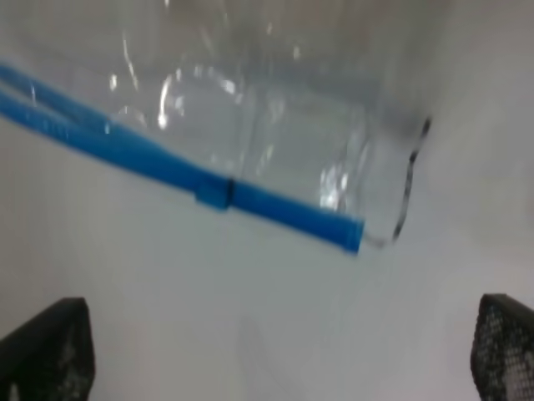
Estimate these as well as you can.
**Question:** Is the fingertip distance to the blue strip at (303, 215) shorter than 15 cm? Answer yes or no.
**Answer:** Yes

